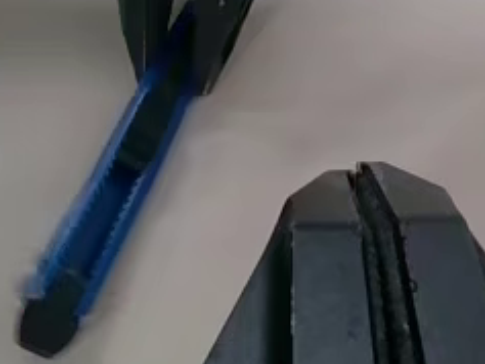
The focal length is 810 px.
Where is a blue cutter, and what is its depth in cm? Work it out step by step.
Pixel: (78, 260)
Endpoints: (95, 169), (145, 197)
Span in pixels = sqrt((145 - 95)^2 + (197 - 169)^2) = 57 px
Physical span ≈ 1.4 cm
Distance from the camera = focal length * physical span / span in pixels = 810 * 1.4 / 57 = 19.9 cm
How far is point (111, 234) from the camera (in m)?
0.196
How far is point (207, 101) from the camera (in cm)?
23.1
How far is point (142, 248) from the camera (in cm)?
19.9
